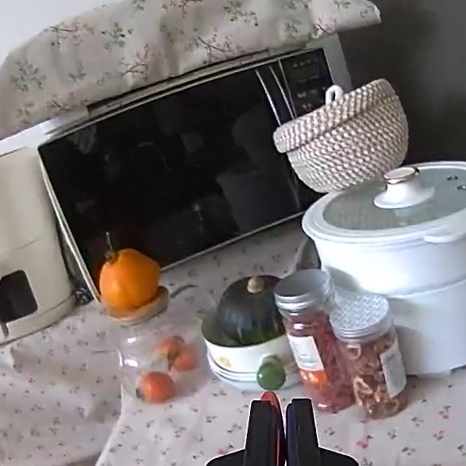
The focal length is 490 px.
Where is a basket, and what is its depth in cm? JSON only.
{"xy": [348, 140], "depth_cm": 53.7}
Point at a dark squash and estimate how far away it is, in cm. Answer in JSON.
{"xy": [247, 313], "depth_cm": 57.2}
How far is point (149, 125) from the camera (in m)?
0.632
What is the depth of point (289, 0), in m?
0.607
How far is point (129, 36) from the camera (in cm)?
56.5
